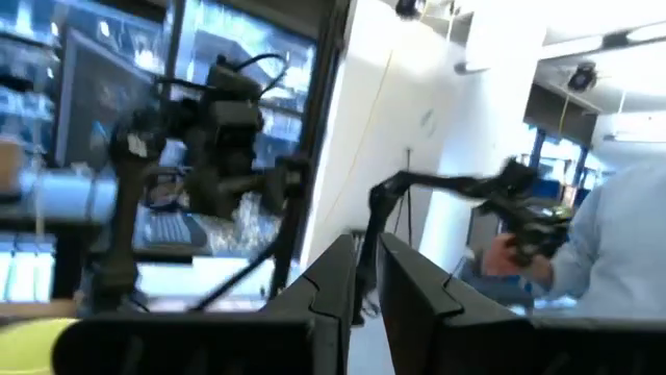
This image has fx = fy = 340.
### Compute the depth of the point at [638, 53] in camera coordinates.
about 296.0 cm

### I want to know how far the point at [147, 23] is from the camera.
about 238.1 cm

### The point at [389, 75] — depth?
about 251.8 cm

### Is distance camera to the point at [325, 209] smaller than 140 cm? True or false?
false

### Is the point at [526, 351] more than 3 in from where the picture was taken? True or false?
false

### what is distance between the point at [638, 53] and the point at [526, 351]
about 414.3 cm

